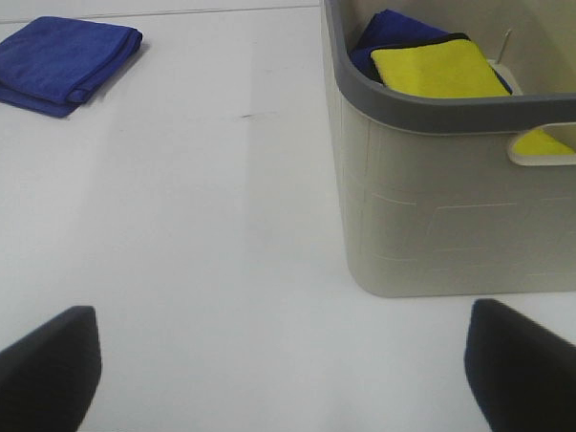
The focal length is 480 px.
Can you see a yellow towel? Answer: Yes.
